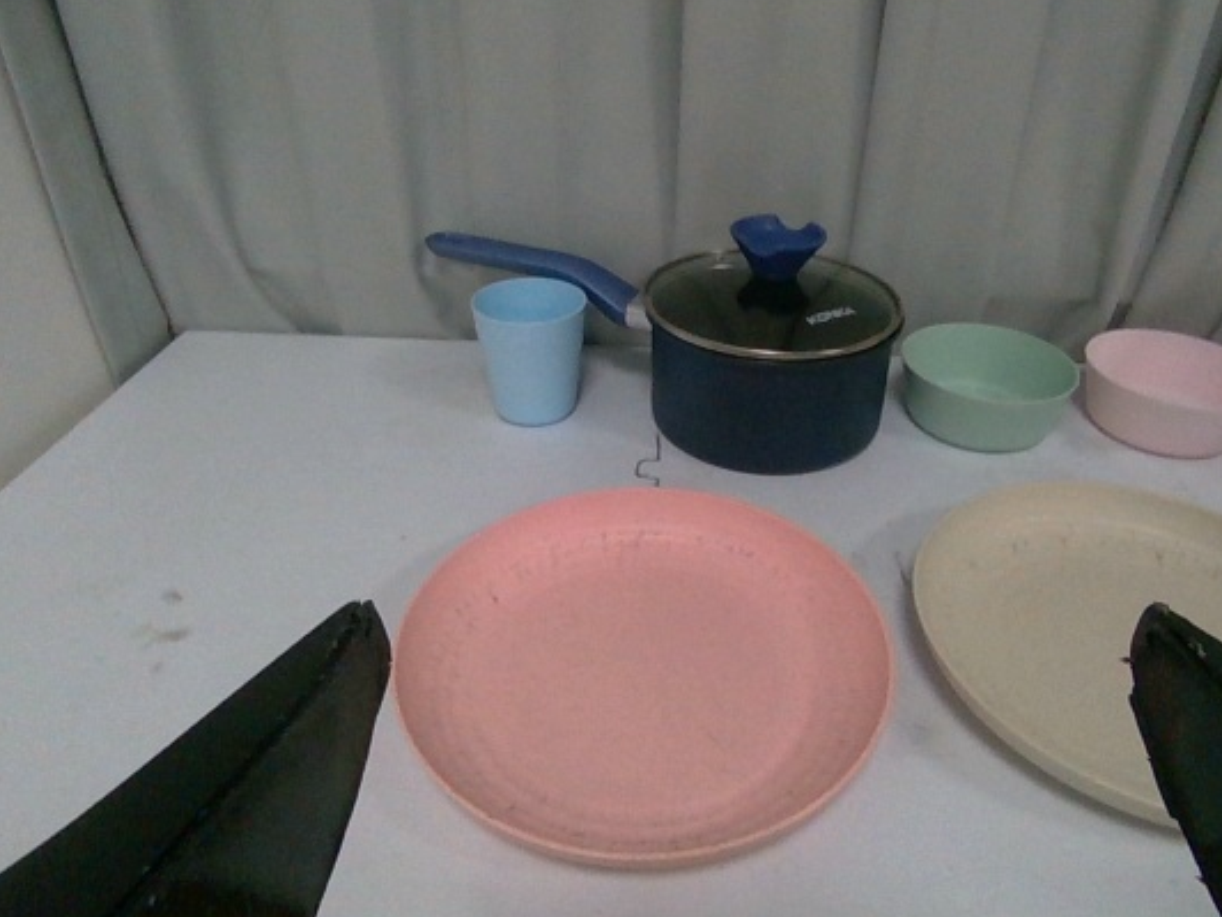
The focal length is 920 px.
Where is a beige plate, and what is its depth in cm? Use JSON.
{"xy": [1037, 578], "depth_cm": 49.6}
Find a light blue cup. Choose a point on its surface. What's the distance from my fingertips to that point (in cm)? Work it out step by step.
Where the fingertips would meet: at (737, 611), depth ≈ 10.2 cm
Light blue cup: at (527, 318), depth ≈ 64.1 cm
Forward = object depth − fingertip depth = 64.1 − 10.2 = 53.9 cm
Right of the fingertips ≈ -9.9 cm
Down from the fingertips ≈ -9.1 cm
Straight-line distance = √(forward² + right² + down²) = √(53.9² + (-9.9)² + (-9.1)²) = 55.6 cm
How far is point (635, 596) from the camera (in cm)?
48.1
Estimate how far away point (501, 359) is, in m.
0.603
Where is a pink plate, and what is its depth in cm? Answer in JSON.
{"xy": [644, 674], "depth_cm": 43.5}
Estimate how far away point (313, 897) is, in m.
0.086
